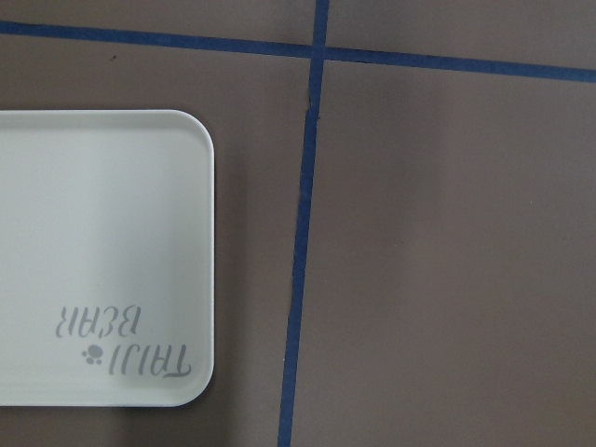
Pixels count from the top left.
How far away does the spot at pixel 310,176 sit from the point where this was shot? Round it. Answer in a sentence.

It's about 34 cm away.

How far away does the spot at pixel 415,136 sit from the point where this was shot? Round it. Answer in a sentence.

It's about 34 cm away.

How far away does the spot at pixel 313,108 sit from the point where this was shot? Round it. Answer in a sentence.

It's about 34 cm away.

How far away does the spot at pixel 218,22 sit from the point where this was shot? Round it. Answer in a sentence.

It's about 34 cm away.

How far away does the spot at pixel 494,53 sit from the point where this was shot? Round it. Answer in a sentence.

It's about 34 cm away.

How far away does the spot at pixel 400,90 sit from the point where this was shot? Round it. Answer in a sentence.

It's about 34 cm away.

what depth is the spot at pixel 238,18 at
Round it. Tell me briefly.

Roughly 34 cm from the viewpoint.

